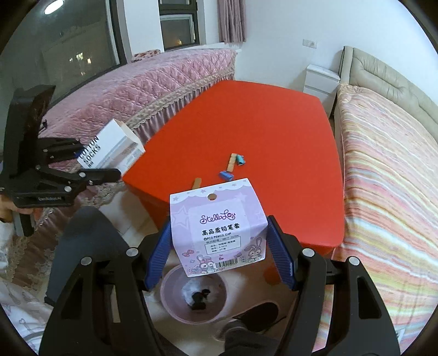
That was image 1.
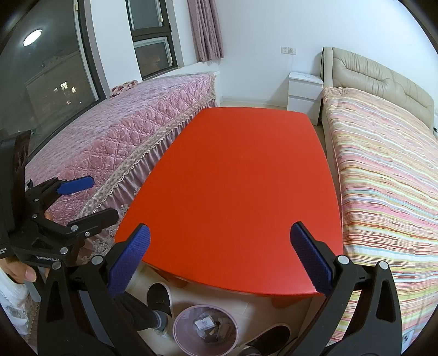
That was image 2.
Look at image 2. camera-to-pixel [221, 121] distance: 67.8 centimeters
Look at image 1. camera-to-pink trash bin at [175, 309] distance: 41.5 centimeters
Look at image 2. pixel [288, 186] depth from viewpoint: 39.4 centimeters
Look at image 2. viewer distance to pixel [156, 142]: 57.7 centimeters
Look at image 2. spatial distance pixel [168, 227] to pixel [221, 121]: 49.1 centimeters
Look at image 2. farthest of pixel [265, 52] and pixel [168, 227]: Pixel [265, 52]
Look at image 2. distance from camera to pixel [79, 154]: 33.1 centimeters
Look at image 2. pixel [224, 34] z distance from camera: 148.8 centimeters
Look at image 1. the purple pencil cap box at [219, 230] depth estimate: 10.3 centimeters
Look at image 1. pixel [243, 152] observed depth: 39.9 centimeters
